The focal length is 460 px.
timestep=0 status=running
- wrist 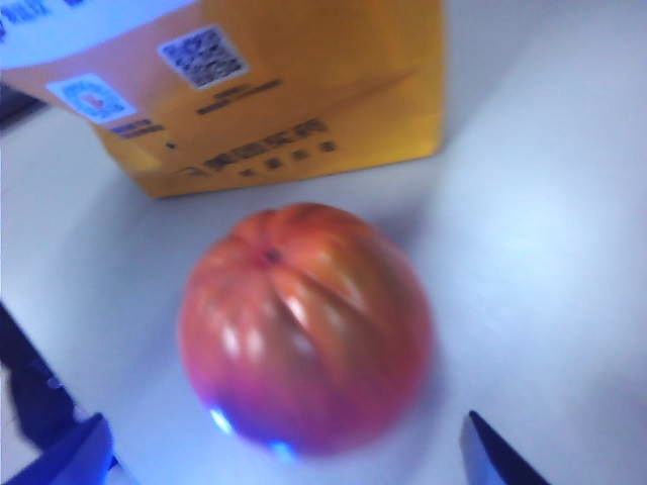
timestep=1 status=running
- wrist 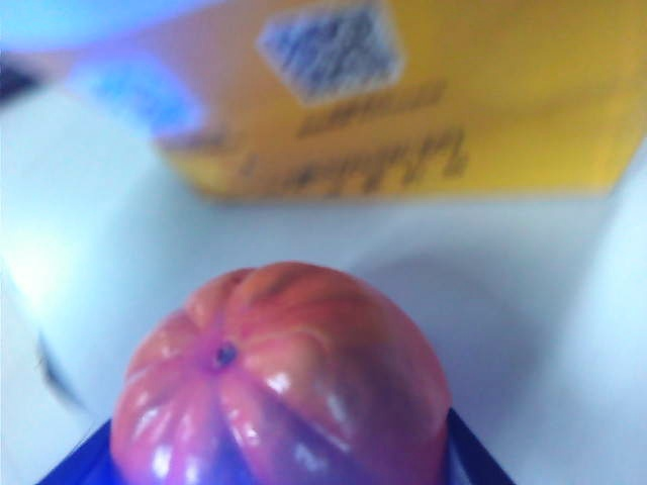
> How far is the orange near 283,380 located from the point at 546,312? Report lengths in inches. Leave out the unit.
3.7
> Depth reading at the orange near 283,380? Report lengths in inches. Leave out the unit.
3.1
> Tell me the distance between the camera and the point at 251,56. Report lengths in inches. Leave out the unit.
3.2
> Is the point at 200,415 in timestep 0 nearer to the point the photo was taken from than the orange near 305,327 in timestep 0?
No.
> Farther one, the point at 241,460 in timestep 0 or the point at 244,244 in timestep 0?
point at 241,460 in timestep 0
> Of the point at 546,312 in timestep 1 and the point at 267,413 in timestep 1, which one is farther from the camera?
point at 546,312 in timestep 1
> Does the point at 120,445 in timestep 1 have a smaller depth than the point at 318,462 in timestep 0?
Yes.
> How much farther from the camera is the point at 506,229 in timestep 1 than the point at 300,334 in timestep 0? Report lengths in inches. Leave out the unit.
1.5
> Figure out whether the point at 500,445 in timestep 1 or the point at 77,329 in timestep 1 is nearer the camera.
point at 500,445 in timestep 1
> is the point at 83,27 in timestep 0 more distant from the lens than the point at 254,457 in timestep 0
No.
